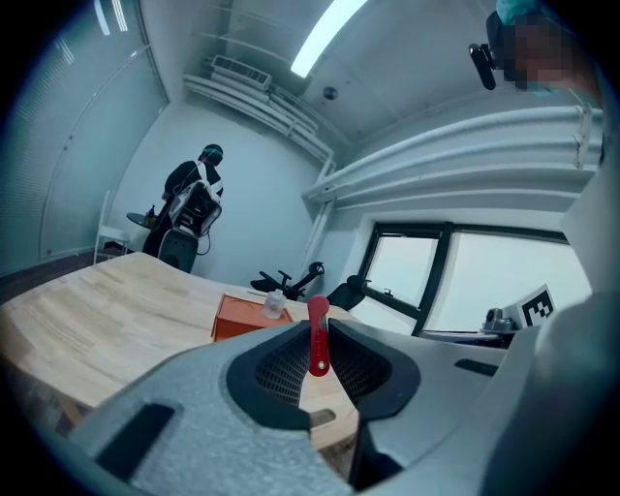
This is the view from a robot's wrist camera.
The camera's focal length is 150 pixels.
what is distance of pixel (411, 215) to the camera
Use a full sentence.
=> Pixel (411, 215) lies at roughly 130.4 centimetres from the camera.
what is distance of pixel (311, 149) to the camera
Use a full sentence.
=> Pixel (311, 149) lies at roughly 212.1 centimetres from the camera.
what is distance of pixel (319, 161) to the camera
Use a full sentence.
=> Pixel (319, 161) lies at roughly 250.5 centimetres from the camera.
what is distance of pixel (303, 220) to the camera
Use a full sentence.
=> Pixel (303, 220) lies at roughly 249.4 centimetres from the camera.
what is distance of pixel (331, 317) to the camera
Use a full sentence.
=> Pixel (331, 317) lies at roughly 85.1 centimetres from the camera.
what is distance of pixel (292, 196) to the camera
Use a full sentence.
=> Pixel (292, 196) lies at roughly 234.7 centimetres from the camera.
